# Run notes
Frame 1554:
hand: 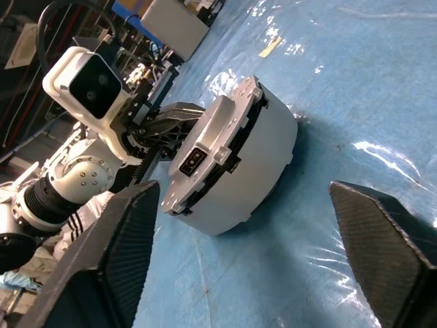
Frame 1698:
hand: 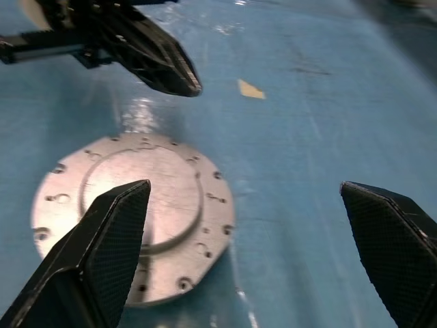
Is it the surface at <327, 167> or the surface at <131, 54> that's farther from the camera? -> the surface at <327, 167>
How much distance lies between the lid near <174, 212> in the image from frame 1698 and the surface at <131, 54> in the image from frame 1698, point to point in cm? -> 8.8 centimeters
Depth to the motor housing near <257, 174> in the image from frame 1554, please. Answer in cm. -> 12.6 centimeters
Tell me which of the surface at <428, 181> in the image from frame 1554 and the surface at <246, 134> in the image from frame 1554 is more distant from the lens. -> the surface at <246, 134> in the image from frame 1554
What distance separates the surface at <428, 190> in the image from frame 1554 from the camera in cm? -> 8.4 centimeters
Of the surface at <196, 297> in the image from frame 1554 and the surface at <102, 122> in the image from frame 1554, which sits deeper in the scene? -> the surface at <102, 122> in the image from frame 1554
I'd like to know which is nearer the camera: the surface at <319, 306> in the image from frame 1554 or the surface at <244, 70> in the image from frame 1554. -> the surface at <319, 306> in the image from frame 1554
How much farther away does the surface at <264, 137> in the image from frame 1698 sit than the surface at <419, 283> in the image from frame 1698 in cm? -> 18.7 centimeters
